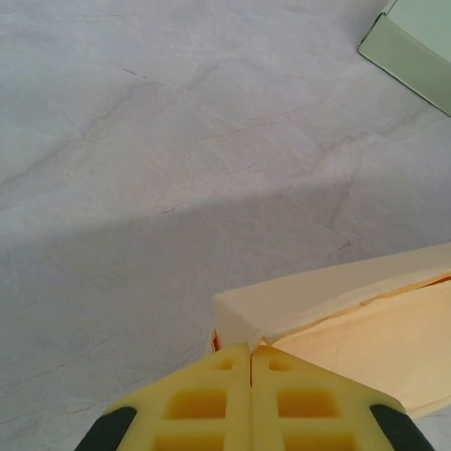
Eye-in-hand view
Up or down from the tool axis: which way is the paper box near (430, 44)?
Up.
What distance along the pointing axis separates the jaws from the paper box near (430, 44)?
29.8 centimetres.
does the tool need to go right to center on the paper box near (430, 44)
Yes.
